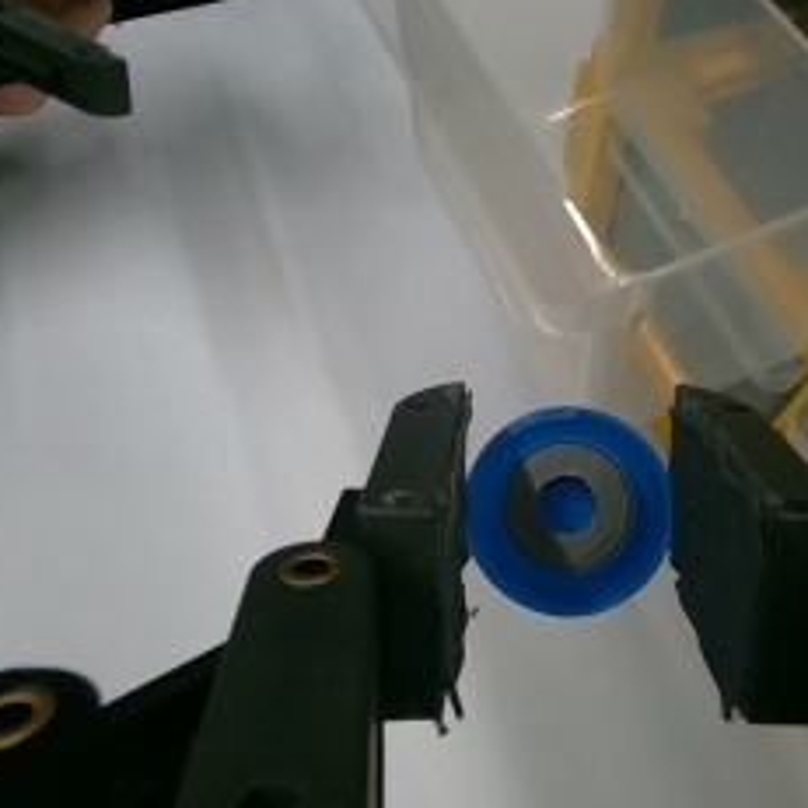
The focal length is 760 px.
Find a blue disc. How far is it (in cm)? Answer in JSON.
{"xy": [568, 480], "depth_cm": 8.8}
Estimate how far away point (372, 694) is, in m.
0.055
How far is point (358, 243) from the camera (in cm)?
37.4
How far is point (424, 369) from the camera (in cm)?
34.4
